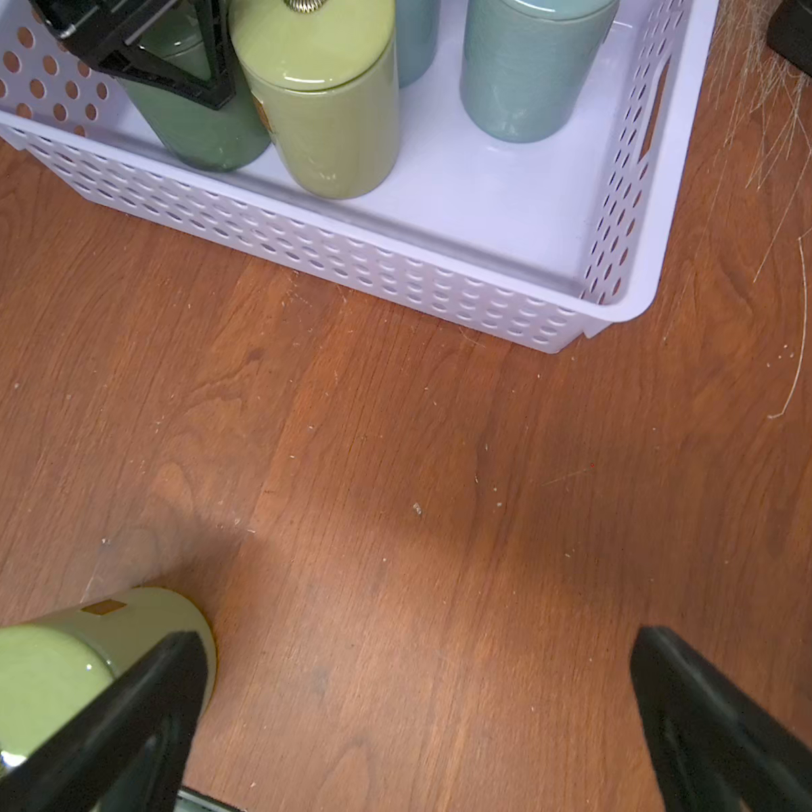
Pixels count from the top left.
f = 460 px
Which side border of the image, right or left, has less space between it and the tea canister at (16, 681)? Answer: Left
Relative to the tea canister at (16, 681), is the camera's pointing error a rightward one? Answer: Yes
Plotting raw top-origin pixel (x, y) centers on a standard y-up chart, which point sits nearer the chart's bottom, the olive canister at (318, 57) or the tea canister at (16, 681)? Answer: The olive canister
